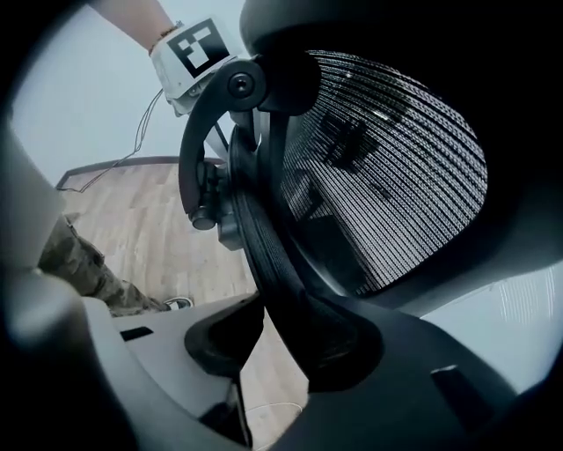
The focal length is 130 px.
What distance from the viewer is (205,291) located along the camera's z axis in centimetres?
73.3

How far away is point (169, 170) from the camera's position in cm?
113.2

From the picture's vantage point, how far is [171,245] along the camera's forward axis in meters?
0.789

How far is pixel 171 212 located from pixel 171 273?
51.3 centimetres

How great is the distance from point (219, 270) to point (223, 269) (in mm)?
31

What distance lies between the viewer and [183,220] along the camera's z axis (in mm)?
928

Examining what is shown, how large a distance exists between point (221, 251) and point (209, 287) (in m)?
0.270

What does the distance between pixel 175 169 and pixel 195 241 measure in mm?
954

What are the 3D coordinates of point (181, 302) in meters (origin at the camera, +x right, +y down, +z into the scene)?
(-0.620, 0.477, 0.631)

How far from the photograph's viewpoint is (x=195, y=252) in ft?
2.766

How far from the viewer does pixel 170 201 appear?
96.5 cm

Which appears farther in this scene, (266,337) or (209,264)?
(209,264)

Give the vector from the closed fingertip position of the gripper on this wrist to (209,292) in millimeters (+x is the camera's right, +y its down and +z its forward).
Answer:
(-461, 384, 631)

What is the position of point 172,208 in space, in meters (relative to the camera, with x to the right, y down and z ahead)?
(-0.937, -0.141, 0.942)

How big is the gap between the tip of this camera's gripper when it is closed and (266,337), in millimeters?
898

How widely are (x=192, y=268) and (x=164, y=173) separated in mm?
1112

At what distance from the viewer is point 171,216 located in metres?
0.903

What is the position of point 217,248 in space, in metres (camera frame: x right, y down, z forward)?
(-0.484, 0.179, 0.925)

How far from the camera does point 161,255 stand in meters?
0.722

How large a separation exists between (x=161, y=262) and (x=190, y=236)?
0.915 feet

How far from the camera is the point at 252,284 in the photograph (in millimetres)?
874
